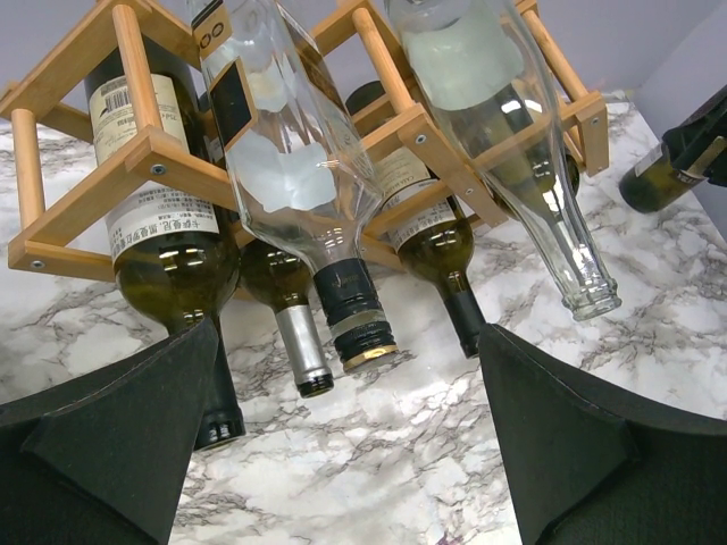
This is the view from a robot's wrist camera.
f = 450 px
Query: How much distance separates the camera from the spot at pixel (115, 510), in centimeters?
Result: 8.9
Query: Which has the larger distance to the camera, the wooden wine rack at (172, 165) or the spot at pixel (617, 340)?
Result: spot at pixel (617, 340)
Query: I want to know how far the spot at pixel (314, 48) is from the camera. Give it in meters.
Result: 0.281
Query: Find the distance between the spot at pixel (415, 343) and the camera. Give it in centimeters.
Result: 46.8
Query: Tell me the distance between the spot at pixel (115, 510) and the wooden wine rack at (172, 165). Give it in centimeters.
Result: 17.2
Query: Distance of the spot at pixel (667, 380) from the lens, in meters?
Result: 0.531
